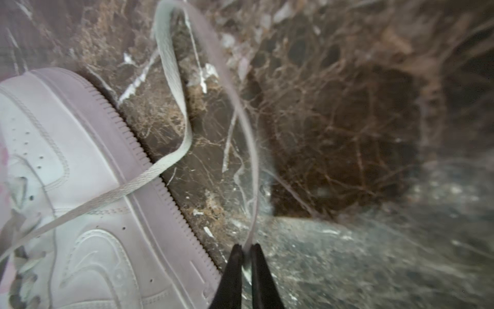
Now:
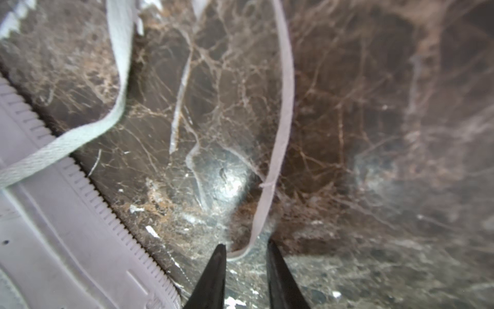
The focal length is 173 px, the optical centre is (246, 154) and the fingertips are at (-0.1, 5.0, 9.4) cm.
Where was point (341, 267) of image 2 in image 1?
[376, 285]
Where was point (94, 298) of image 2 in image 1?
[169, 277]
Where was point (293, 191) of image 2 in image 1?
[322, 208]
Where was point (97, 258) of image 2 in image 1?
[171, 247]
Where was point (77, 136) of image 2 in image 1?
[164, 162]
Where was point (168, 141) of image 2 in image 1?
[221, 163]
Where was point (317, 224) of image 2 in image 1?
[347, 239]
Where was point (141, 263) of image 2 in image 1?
[200, 256]
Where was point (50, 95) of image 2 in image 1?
[147, 131]
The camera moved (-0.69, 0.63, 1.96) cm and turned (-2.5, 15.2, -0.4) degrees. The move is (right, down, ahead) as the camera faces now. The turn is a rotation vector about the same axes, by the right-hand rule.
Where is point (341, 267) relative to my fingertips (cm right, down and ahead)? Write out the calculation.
In image 1: (376, 285)
Lens distortion: small
With the camera's turn undone = (376, 285) rotated by (2.5, -15.2, 0.4) degrees = (312, 257)
Disparity in x = 312 − 341 = -29 px
Pixels from centre = 312 − 246 = 66 px
Depth = (focal length × move right − pixels from centre × move ahead) / disparity = (173 × (-0.69) − 66 × 1.96) / (-29) = (-119.37 − 129.36) / (-29) = -248.73 / (-29) = 8.6 cm
Right of the camera ≈ 4.7 cm
Down from the camera ≈ 5.2 cm
From the fingertips = (right, down, depth) − fingertips = (4.7, 5.2, 8.6) − (-0.1, 5.0, 9.4) = (4.8, 0.2, -0.8) cm
Would closing now pinch that exact spot? maybe
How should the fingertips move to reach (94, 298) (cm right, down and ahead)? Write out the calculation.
In image 1: (169, 277)
Lens distortion: small
With the camera's turn undone = (169, 277) rotated by (2.5, -15.2, 0.4) degrees = (108, 285)
Disparity in x = 108 − 94 = 14 px
Pixels from centre = 108 − 246 = -138 px
Depth = (focal length × move right − pixels from centre × move ahead) / disparity = (173 × (-0.69) − (-138) × 1.96) / 14 = (-119.37 − (-270.48)) / 14 = 151.11 / 14 = 10.8 cm
Right of the camera ≈ -9.5 cm
Down from the camera ≈ 8.4 cm
From the fingertips = (right, down, depth) − fingertips = (-9.5, 8.4, 10.8) − (-0.1, 5.0, 9.4) = (-9.4, 3.4, 1.4) cm
Would closing now pinch that exact spot? no
